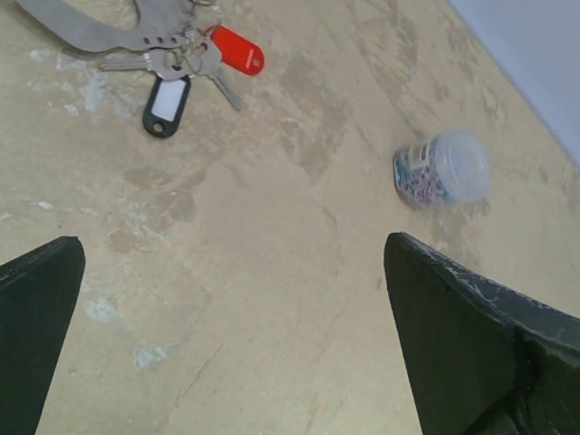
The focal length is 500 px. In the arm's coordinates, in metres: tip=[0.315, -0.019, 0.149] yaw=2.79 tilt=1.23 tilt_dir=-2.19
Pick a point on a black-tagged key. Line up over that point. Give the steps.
Black-tagged key: pixel (167, 102)
Where the gripper would land: (84, 275)
Error right in the picture ≈ 0.036 m
Error up in the picture ≈ 0.102 m
Picture right, in the arm's axes = (cos(yaw), sin(yaw)) = (cos(2.79), sin(2.79)) = (-0.939, 0.344)
Picture up, in the arm's axes = (-sin(yaw), cos(yaw)) = (-0.344, -0.939)
Move = error right × picture right + error up × picture up = 0.036 × (-0.939, 0.344) + 0.102 × (-0.344, -0.939) = (-0.069, -0.083) m
Target = tip + move = (0.315, -0.019) + (-0.069, -0.083) = (0.246, -0.102) m
Distance to move = √((-0.069)² + (-0.083)²) = 0.108 m
Lined up before moving (within 0.02 m)? 0.108 ≥ 0.02, so no
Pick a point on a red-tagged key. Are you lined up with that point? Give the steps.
Red-tagged key: pixel (235, 51)
Where the gripper would land: (84, 275)
Error right in the picture ≈ 0.081 m
Error up in the picture ≈ 0.150 m
Picture right, in the arm's axes = (cos(yaw), sin(yaw)) = (cos(2.79), sin(2.79)) = (-0.939, 0.344)
Picture up, in the arm's axes = (-sin(yaw), cos(yaw)) = (-0.344, -0.939)
Move = error right × picture right + error up × picture up = 0.081 × (-0.939, 0.344) + 0.150 × (-0.344, -0.939) = (-0.128, -0.113) m
Target = tip + move = (0.315, -0.019) + (-0.128, -0.113) = (0.187, -0.132) m
Distance to move = √((-0.128)² + (-0.113)²) = 0.171 m
Lined up (within 0.02 m)? 0.171 ≥ 0.02, so no
